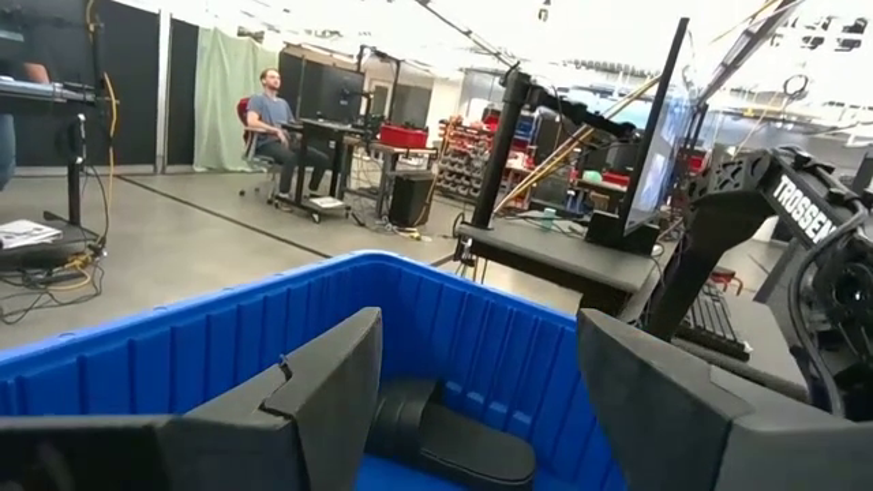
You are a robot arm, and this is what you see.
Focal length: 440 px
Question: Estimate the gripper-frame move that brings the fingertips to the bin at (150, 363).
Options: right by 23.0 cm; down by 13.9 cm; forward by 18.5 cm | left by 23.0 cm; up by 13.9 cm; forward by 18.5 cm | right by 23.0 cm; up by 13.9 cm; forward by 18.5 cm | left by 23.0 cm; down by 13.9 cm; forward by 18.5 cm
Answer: left by 23.0 cm; down by 13.9 cm; forward by 18.5 cm

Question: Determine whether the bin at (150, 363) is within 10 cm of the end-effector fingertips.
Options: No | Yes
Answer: No

